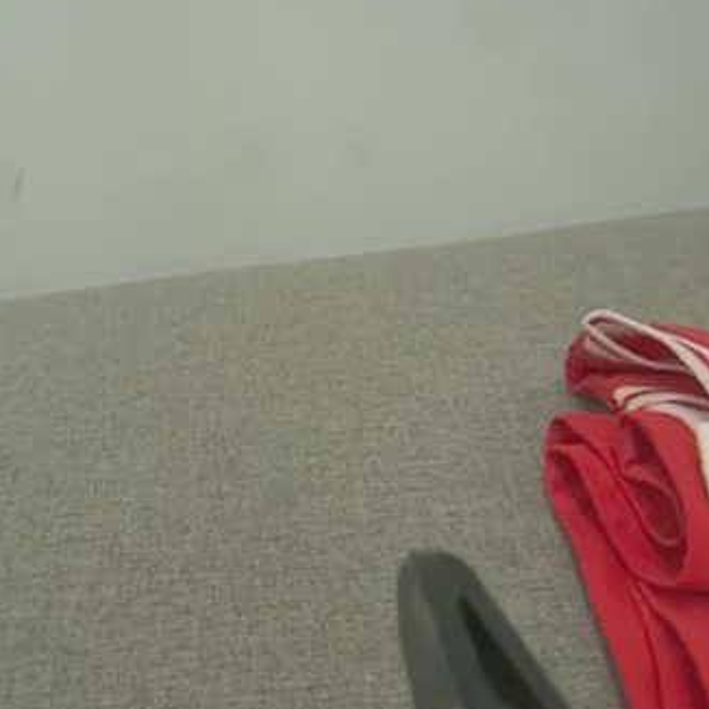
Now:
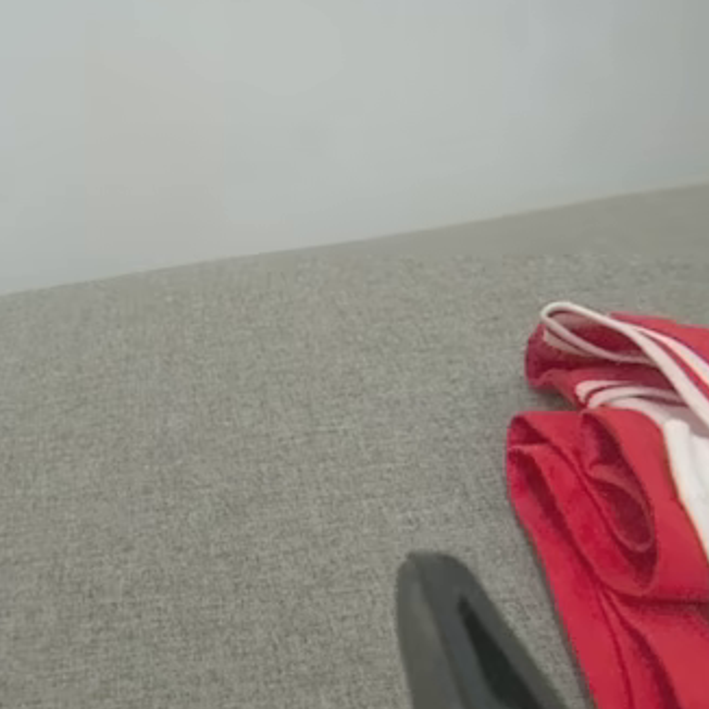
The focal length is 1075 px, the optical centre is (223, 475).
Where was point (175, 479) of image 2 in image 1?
[228, 468]
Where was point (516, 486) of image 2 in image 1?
[554, 483]
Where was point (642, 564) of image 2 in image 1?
[672, 556]
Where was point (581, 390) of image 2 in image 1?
[619, 395]
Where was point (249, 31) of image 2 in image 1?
[303, 44]
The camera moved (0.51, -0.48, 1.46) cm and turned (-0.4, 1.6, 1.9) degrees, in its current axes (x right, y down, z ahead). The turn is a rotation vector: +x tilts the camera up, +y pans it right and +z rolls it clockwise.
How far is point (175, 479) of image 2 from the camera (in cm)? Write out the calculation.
Same point in image 1: (228, 468)
Lens distortion: small
Without the rotation = (228, 468) rotated by (0.4, -1.6, -1.9) degrees = (198, 461)
Parallax in x = 198 - 175 = 23 px
Pixels from centre = 198 - 223 = -25 px
Depth = (focal length * move right - pixels from centre * move ahead) / parallax = (1075 * 0.51 - (-25) * 1.46) / 23 = (548.25 - (-36.5)) / 23 = 584.75 / 23 = 25.4 cm
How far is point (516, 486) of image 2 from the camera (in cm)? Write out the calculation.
Same point in image 1: (554, 483)
Lens distortion: small
Without the rotation = (554, 483) rotated by (0.4, -1.6, -1.9) degrees = (521, 465)
Parallax in y = 465 - 486 = -21 px
Pixels from centre = 465 - 475 = -10 px
Depth = (focal length * move down - pixels from centre * move ahead) / parallax = (1075 * (-0.48) - (-10) * 1.46) / (-21) = (-516 - (-14.6)) / (-21) = -501.4 / (-21) = 23.9 cm
